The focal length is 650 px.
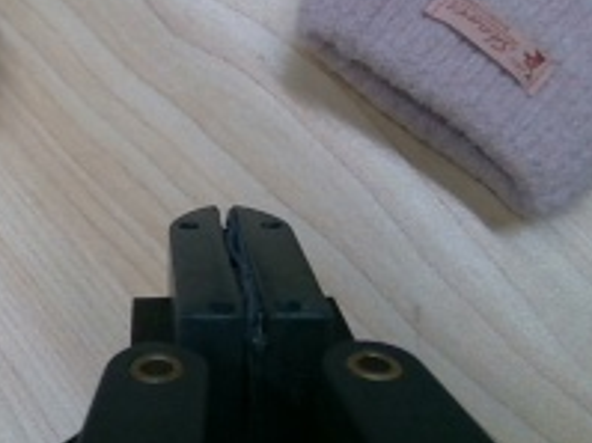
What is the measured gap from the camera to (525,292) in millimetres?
172

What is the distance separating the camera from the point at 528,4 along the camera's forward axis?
0.548ft

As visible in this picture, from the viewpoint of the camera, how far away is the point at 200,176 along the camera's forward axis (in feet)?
0.541

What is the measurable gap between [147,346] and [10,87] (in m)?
0.119

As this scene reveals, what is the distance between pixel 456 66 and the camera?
0.158m

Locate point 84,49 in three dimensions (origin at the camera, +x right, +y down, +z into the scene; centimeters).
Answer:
(-5.6, -4.6, 16.6)

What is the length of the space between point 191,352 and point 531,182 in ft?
0.362

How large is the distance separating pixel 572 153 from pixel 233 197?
79 mm

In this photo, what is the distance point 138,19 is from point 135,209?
0.172ft

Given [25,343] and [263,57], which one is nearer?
[25,343]

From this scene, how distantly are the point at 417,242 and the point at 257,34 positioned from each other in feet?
0.224

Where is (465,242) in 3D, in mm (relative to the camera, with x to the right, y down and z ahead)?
(41, 5, 172)

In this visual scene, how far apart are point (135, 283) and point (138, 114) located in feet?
0.146

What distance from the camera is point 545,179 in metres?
0.159

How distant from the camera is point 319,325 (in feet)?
0.249

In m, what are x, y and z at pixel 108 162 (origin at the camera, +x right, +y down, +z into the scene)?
(-0.049, -0.015, 0.162)

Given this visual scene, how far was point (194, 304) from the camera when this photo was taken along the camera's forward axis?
0.076m

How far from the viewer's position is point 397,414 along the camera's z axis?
6.4 cm

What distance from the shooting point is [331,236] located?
6.59 inches
